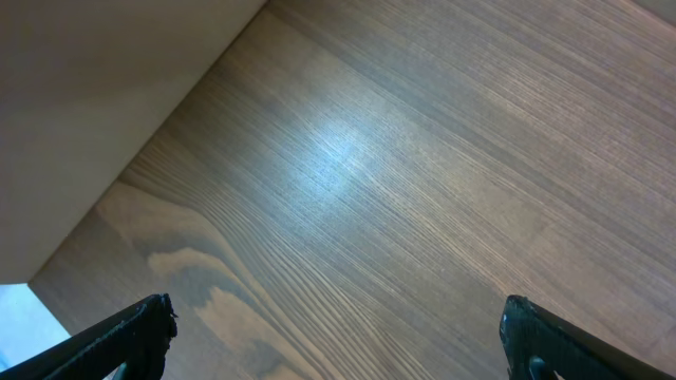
Judging by eye, pixel (x=345, y=318) is 16.6 in from the camera.
Pixel (x=376, y=63) is at a depth of 18.1 in.
Pixel (x=374, y=192) appears at a camera distance of 17.2 in.
Pixel (x=524, y=88) and pixel (x=237, y=220) sit about 16.0 in from each other.
The distance from the camera to pixel (x=237, y=220) is 18.0 in.
